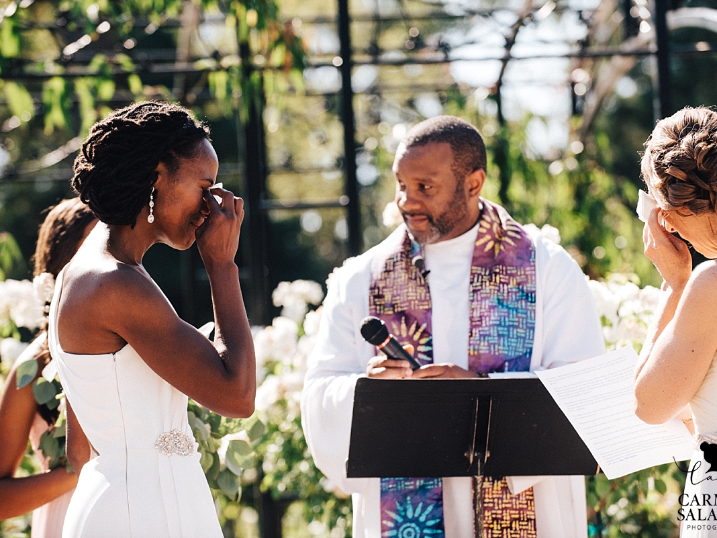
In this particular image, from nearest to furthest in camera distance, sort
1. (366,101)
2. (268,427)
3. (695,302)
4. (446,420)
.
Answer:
1. (695,302)
2. (446,420)
3. (268,427)
4. (366,101)

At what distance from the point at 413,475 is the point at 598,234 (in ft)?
15.1

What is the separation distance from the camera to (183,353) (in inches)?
89.5

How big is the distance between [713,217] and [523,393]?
0.81m

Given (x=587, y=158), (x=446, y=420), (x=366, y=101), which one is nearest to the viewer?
(x=446, y=420)

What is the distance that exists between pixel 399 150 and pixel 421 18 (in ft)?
11.9

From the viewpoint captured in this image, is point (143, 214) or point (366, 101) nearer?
point (143, 214)

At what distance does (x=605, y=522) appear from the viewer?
4741mm

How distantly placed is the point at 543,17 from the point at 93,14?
129 inches

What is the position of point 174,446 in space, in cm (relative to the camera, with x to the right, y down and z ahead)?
(-50, 49, 237)

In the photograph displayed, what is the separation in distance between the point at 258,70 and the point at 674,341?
3963 millimetres

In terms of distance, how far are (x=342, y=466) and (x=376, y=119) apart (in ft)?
18.4

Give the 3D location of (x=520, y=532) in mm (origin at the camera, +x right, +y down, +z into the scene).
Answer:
(662, 1075, 3535)

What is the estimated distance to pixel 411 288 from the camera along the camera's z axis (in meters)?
3.85

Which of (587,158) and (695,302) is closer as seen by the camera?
(695,302)

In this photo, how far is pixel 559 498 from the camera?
11.5 feet

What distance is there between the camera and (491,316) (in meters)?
3.71

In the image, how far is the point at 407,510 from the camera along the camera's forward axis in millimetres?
3590

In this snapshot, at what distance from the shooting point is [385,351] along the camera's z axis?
2.98 metres

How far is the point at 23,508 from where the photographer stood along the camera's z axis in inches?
120

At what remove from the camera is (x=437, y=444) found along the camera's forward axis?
9.60 feet

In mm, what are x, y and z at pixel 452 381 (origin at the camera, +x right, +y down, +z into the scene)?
(304, 361, 2790)
